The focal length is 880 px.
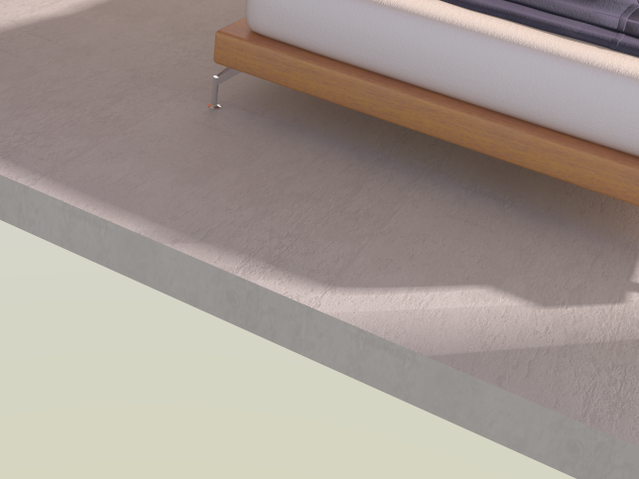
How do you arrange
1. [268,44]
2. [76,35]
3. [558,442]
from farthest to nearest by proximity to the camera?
[76,35]
[268,44]
[558,442]

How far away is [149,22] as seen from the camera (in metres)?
3.97

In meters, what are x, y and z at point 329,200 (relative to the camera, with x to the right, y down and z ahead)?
(0.03, -0.13, 2.89)

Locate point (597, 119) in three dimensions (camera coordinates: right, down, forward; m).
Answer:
(0.87, -0.37, 2.72)

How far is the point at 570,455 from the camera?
7.36 feet

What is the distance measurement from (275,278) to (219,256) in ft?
0.59

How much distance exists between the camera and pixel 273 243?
2.64 metres

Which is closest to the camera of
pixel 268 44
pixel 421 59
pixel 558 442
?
pixel 558 442

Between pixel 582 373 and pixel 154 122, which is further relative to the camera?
pixel 154 122

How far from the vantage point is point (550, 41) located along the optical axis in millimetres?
2787

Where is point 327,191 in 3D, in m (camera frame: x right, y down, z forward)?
(0.03, -0.16, 2.93)

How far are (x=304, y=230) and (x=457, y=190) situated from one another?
64 cm

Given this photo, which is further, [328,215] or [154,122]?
[154,122]

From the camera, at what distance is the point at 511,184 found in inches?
124

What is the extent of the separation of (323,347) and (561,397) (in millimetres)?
641

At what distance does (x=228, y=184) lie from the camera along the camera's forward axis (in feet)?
9.46

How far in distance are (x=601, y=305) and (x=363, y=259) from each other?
0.71m

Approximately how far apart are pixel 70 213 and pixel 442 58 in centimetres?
128

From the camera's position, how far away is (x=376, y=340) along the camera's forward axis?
236cm

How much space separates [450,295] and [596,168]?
2.17 ft

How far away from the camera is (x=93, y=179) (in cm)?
280

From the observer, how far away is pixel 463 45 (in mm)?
2811
